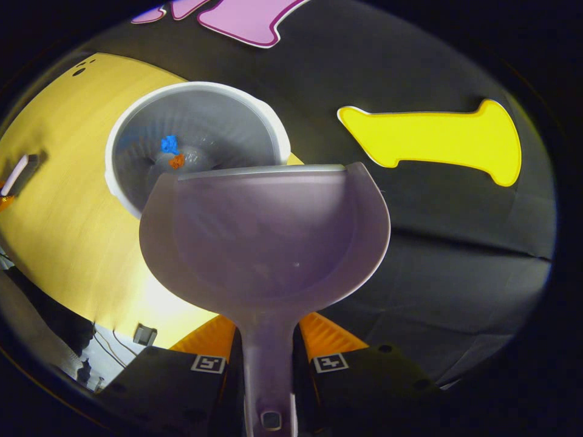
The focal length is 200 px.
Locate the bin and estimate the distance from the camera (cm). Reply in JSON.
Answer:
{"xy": [135, 118], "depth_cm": 15.4}

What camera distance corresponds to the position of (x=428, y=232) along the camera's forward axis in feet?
1.48

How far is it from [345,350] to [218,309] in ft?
0.28

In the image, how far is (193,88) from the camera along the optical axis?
182mm

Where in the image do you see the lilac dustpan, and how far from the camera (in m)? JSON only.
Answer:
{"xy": [265, 243], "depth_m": 0.175}

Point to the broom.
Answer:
[15, 175]

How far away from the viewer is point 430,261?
0.49 m

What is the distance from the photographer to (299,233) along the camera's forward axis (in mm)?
180

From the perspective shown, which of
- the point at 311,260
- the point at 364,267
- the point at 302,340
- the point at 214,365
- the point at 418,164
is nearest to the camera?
the point at 214,365

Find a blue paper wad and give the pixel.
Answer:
(170, 144)

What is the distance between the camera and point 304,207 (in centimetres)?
18.6

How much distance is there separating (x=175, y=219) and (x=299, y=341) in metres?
0.16

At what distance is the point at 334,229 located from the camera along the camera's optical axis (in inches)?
7.15

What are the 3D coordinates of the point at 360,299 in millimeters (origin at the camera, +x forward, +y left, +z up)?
(576, -241, -304)

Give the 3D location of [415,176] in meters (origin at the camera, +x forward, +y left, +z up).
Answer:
(0.297, -0.229, 0.087)

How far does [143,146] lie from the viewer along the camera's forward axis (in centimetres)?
21.7

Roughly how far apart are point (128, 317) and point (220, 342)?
0.45 m

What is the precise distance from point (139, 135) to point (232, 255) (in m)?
0.24

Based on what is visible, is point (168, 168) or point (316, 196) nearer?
point (316, 196)

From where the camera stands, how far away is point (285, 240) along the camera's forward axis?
177 mm

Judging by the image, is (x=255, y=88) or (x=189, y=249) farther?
(x=255, y=88)
